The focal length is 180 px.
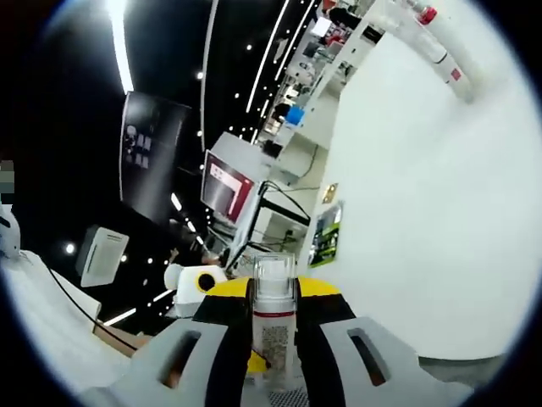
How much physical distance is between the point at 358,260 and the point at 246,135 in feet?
17.999

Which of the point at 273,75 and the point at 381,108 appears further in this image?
the point at 273,75

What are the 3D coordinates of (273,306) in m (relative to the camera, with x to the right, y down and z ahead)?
(0.001, 0.063, 0.093)

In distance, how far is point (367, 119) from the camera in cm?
46.0

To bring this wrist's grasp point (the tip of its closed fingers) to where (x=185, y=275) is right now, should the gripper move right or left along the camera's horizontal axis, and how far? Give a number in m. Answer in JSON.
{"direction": "left", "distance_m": 0.116}

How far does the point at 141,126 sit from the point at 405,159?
0.844 meters

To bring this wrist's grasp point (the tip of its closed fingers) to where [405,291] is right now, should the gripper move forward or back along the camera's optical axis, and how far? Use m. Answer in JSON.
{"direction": "forward", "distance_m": 0.022}

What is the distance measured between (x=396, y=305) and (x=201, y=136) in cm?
460.1

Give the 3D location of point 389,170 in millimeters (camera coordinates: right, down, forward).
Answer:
(224, -56, 289)

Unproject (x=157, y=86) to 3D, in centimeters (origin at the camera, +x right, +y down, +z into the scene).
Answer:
(-167.4, -164.2, 181.0)

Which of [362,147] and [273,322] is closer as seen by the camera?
[273,322]

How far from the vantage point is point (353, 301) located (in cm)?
22.4

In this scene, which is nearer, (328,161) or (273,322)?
(273,322)

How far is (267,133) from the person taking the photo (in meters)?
5.027

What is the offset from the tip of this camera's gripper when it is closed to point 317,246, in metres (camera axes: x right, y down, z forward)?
(0.098, 0.058, 0.292)

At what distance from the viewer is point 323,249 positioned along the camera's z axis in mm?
383

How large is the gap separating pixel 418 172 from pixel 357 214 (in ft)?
0.511

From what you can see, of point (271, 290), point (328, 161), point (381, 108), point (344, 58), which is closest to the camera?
point (271, 290)

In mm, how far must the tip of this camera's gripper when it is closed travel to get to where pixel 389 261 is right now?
172

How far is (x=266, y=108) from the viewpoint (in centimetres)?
514.2

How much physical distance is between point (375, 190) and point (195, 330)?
1.162ft

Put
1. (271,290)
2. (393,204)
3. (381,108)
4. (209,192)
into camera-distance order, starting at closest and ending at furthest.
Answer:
(271,290) → (393,204) → (381,108) → (209,192)

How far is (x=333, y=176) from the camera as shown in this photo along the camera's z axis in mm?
539

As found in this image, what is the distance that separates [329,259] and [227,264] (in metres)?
0.470

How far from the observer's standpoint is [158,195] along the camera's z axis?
0.702 m

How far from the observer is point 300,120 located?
9.471 ft

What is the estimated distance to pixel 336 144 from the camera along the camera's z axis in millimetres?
639
